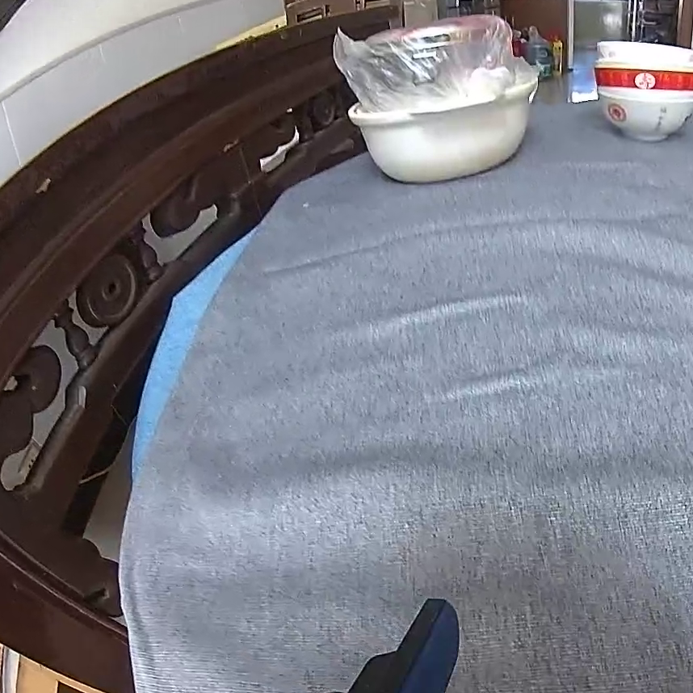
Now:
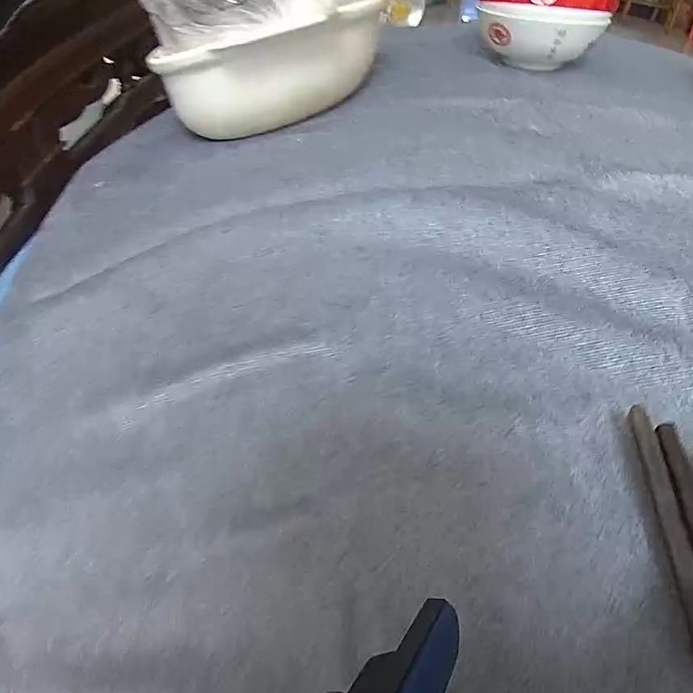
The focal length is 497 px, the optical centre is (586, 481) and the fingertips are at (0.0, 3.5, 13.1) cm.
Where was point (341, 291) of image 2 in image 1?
[532, 273]
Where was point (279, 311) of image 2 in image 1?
[487, 282]
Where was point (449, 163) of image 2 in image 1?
[594, 205]
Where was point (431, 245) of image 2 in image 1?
[590, 251]
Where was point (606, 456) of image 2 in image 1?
out of view
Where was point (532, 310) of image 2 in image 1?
[658, 285]
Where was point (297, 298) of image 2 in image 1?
[500, 276]
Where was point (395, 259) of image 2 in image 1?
[566, 258]
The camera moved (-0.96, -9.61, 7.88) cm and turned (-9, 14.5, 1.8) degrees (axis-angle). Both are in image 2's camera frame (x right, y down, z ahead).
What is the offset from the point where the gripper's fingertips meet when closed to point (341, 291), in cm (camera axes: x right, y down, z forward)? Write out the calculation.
In image 1: (532, 273)
Lens distortion: large, but it mostly cancels out here
Without the rotation = (532, 273) rotated by (9, -14.5, -1.8) degrees = (378, 159)
Shift in y = 159 - 291 = -132 px
Pixels from centre = 159 - 481 = -322 px
Depth = (focal length × move down - pixels from centre × move ahead) / shift = (497 × (-9.61) - (-322) × 7.88) / (-132) = (-4776.17 - (-2537.36)) / (-132) = -2238.81 / (-132) = 17.0 cm
Right of the camera ≈ -9.8 cm
Down from the camera ≈ -7.6 cm
From the fingertips = (right, down, depth) - fingertips = (-9.8, -7.6, 17.0) - (0.0, 3.5, 13.1) = (-9.8, -11.1, 3.9) cm
Would the fingertips close on that exact spot? no
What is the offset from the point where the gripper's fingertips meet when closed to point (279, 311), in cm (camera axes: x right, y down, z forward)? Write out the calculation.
In image 1: (487, 282)
Lens distortion: large, but it mostly cancels out here
Without the rotation = (487, 282) rotated by (9, -14.5, -1.8) degrees = (321, 165)
Shift in y = 165 - 311 = -146 px
Pixels from centre = 165 - 481 = -316 px
Depth = (focal length × move down - pixels from centre × move ahead) / shift = (497 × (-9.61) - (-316) × 7.88) / (-146) = (-4776.17 - (-2490.08)) / (-146) = -2286.09 / (-146) = 15.7 cm
Right of the camera ≈ -11.9 cm
Down from the camera ≈ -6.6 cm
From the fingertips = (right, down, depth) - fingertips = (-11.9, -6.6, 15.7) - (0.0, 3.5, 13.1) = (-11.9, -10.1, 2.6) cm
Would the fingertips close on that exact spot? no
